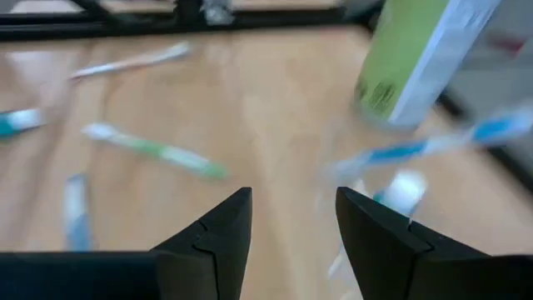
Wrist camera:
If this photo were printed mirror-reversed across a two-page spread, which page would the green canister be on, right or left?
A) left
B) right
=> A) left
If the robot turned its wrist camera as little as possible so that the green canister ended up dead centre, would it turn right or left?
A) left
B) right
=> B) right
